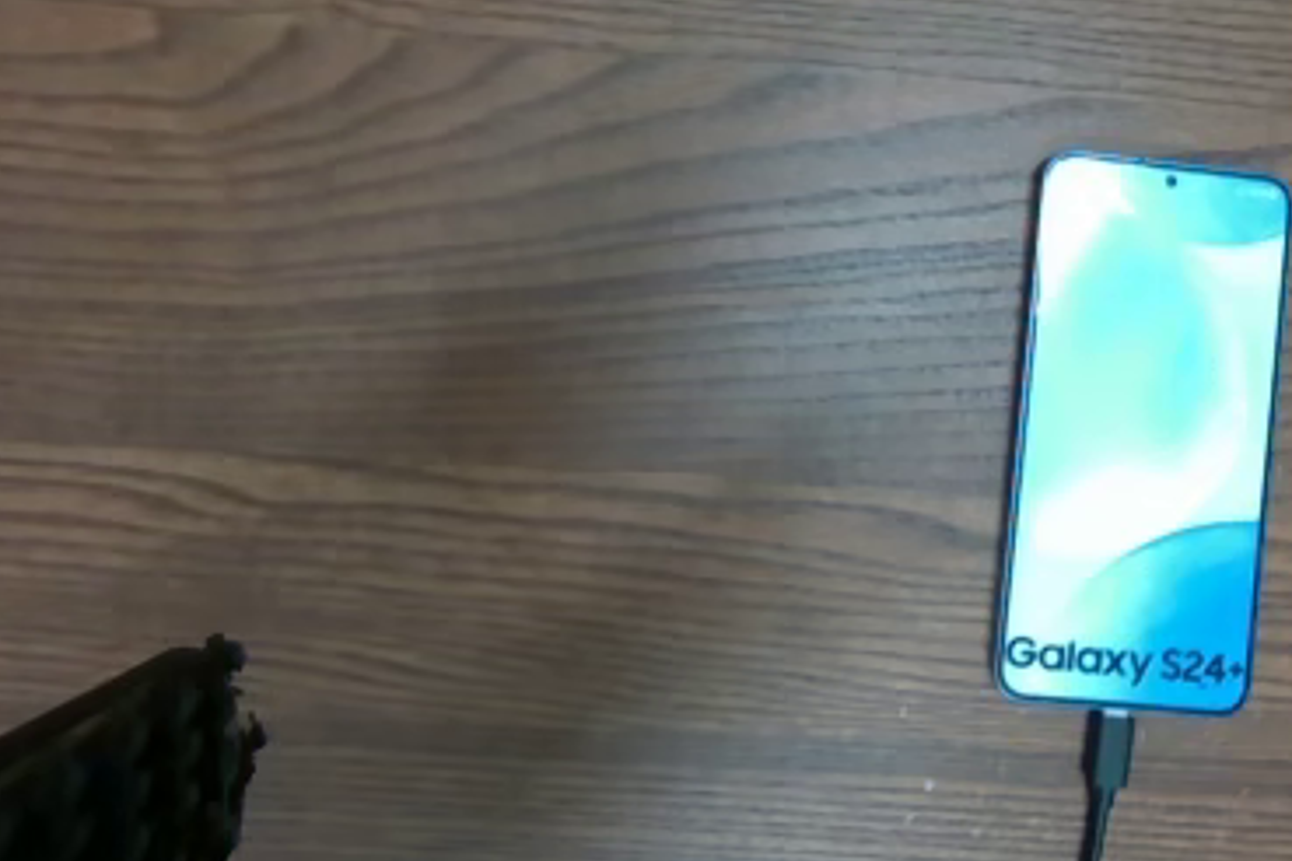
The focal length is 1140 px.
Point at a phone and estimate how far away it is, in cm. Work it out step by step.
Position in the image: (1160, 239)
Opposite edges: (1118, 705), (1168, 164)
Span in pixels = √((1168 − 1118)² + (705 − 164)²) = 543 px
Physical span ≈ 15.6 cm
Depth = focal length × physical span / span in pixels = 1140 × 15.6 / 543 = 32.8 cm
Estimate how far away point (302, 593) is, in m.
0.315
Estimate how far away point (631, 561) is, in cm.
32.2
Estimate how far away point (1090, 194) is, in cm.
32.8
